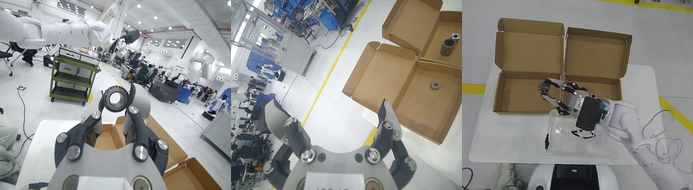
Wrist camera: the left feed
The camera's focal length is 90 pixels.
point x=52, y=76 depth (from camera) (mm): 1293
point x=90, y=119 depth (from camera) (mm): 85
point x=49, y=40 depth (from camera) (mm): 362
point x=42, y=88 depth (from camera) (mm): 1657
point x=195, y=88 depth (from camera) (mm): 4719
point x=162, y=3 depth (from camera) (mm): 3194
